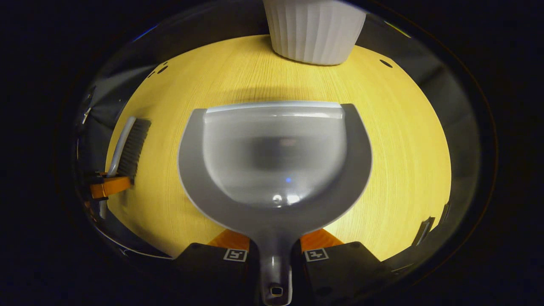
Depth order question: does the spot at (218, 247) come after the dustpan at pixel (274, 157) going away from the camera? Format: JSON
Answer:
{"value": false}
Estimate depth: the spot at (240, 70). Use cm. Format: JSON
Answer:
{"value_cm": 21.0}
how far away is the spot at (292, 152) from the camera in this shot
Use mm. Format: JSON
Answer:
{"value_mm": 155}
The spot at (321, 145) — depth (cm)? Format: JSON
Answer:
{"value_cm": 15.5}
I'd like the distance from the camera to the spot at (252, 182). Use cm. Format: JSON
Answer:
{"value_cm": 14.9}
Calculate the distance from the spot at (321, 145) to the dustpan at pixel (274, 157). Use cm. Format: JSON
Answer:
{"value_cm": 5.9}
